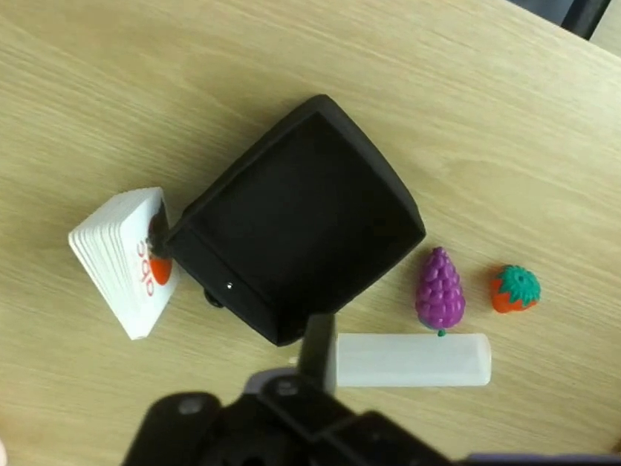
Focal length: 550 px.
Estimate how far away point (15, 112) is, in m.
0.429
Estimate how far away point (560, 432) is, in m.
0.619
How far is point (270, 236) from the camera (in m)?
0.490
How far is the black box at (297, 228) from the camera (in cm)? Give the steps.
Actual span ≈ 14.5 cm
Edge pixels: (236, 161), (357, 294)
Span in the image = √((357 − 236)² + (294 − 161)²) = 180 px
Distance from the camera = focal length × actual span ÷ span in the image = 550 × 14.5 ÷ 180 = 44.3 cm
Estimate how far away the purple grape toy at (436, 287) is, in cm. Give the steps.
Actual span ≈ 6.8 cm
Edge pixels: (429, 256), (446, 328)
Span in the image = √((446 − 429)² + (328 − 256)²) = 74 px
Distance from the camera = focal length × actual span ÷ span in the image = 550 × 6.8 ÷ 74 = 50.5 cm
